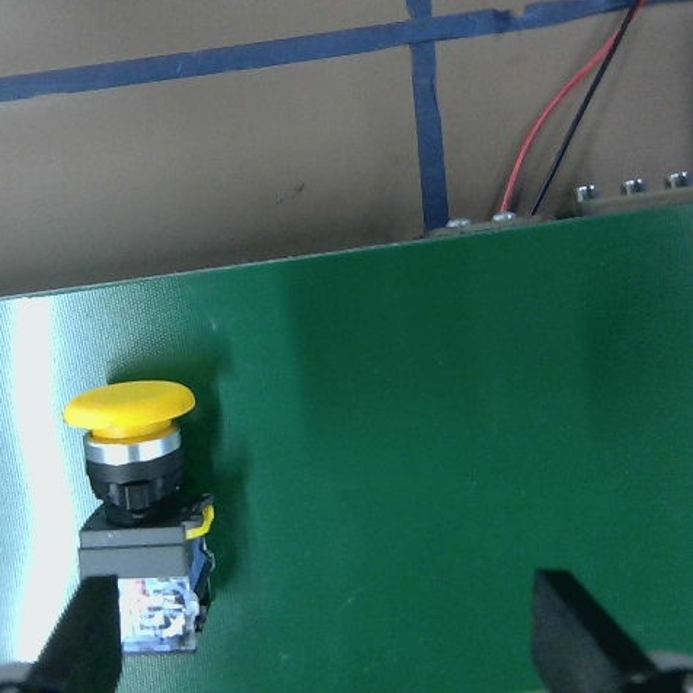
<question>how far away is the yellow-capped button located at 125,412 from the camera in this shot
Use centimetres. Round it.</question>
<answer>The camera is 20 cm from the yellow-capped button located at 125,412.</answer>
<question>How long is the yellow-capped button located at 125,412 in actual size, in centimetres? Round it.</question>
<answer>4 cm, roughly.</answer>
